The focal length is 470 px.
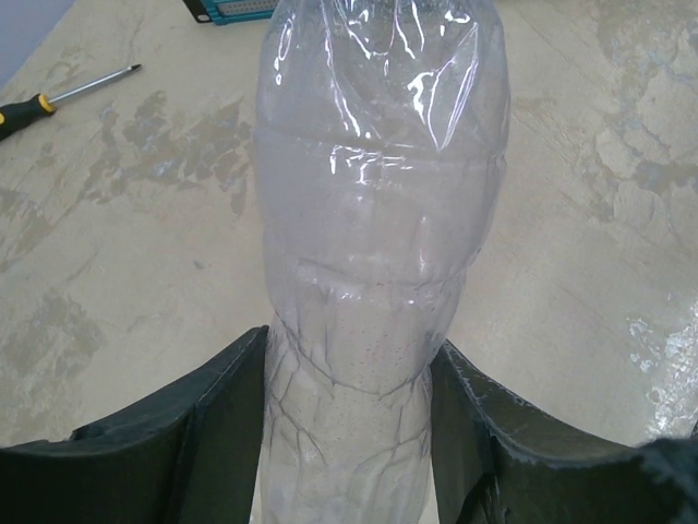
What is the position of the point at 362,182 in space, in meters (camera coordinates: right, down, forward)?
(0.004, -0.022, 0.132)

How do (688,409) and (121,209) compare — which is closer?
(688,409)

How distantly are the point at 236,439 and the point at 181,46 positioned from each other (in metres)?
0.479

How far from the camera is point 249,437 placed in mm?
120

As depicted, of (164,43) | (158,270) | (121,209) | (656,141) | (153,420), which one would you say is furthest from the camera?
(164,43)

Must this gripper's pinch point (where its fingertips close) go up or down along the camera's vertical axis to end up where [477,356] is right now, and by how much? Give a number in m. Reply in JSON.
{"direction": "down", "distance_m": 0.041}

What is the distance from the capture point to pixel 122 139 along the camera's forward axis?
1.515 feet

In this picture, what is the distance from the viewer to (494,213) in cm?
35.6

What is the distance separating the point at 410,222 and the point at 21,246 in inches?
17.65

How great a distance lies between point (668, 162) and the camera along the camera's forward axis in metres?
0.339

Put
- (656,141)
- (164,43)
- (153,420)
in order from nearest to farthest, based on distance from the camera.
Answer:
1. (153,420)
2. (656,141)
3. (164,43)

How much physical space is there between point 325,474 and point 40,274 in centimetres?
40.1

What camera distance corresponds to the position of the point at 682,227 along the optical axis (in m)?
0.322

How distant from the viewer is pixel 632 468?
0.125 feet

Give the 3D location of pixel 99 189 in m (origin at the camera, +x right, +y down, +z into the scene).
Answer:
(-0.231, -0.068, 0.448)

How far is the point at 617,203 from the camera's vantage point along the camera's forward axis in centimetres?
33.8

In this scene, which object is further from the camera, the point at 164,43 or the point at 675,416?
the point at 164,43

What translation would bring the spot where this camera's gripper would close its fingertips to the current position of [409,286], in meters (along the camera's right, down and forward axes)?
(0.017, -0.018, -0.014)

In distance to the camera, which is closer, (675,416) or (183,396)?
(183,396)

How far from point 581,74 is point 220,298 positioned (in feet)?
1.140

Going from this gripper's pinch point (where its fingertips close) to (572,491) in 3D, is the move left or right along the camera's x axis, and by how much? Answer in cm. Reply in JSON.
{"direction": "right", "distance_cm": 2.2}

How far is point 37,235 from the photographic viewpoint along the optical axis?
1.465 ft

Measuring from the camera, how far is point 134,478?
0.207 feet

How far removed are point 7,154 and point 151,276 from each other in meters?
0.231

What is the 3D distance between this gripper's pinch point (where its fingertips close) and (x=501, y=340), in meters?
0.210

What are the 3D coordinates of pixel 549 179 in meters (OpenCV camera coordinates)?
(0.155, -0.064, 0.355)

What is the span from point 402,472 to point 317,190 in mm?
86
